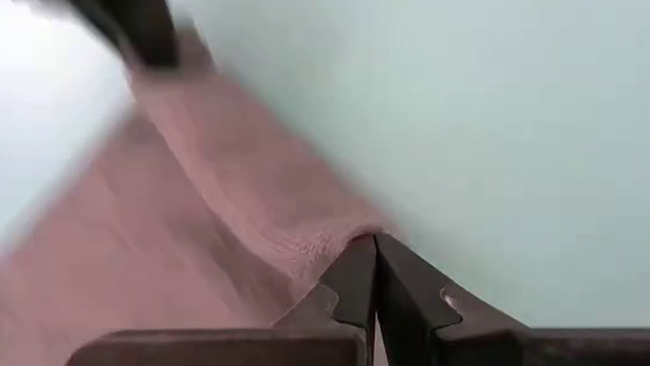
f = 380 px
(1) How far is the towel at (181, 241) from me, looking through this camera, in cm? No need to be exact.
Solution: Its depth is about 23 cm.
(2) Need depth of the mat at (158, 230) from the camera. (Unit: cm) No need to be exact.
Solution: I'd estimate 24 cm.
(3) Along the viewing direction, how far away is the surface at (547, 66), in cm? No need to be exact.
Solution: The surface at (547, 66) sits about 19 cm away.
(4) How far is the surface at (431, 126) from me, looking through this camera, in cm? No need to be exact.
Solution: Depth: 20 cm.
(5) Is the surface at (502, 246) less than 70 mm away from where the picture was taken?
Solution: No
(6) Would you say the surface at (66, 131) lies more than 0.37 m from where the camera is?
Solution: No
